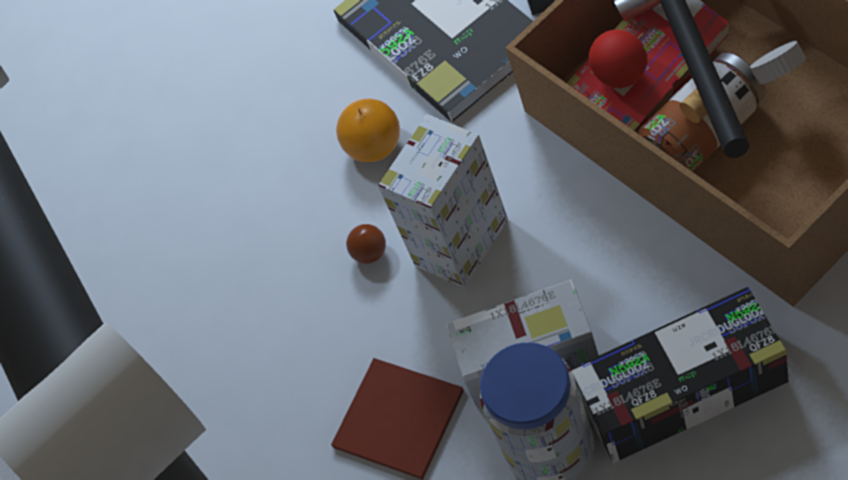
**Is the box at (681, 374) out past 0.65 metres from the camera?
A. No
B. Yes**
B

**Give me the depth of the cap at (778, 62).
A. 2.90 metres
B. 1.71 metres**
B

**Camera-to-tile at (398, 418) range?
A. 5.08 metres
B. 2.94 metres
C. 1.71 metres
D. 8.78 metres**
C

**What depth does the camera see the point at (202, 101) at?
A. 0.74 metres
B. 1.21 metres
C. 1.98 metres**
C

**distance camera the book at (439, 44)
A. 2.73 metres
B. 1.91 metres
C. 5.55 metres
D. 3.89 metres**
B

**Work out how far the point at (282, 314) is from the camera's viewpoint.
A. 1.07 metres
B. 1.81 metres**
B

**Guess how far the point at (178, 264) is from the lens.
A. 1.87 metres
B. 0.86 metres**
A

